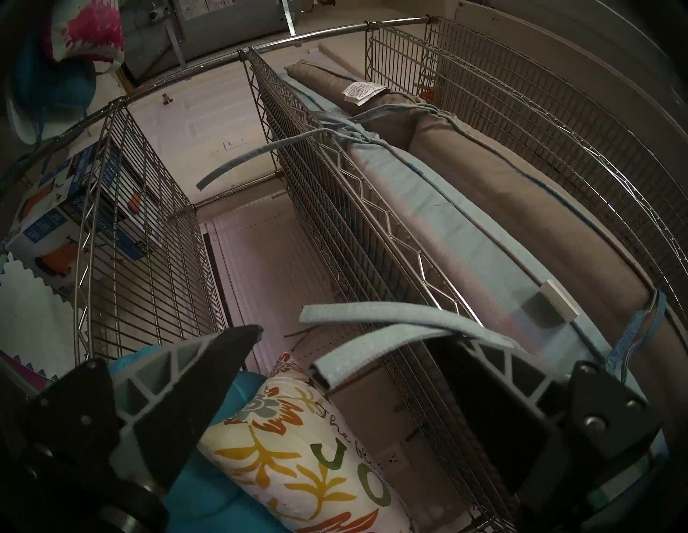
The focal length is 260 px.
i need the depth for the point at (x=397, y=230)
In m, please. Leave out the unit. 0.281
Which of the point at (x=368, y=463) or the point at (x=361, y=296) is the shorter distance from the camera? point at (x=368, y=463)
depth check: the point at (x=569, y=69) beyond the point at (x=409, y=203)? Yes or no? Yes.
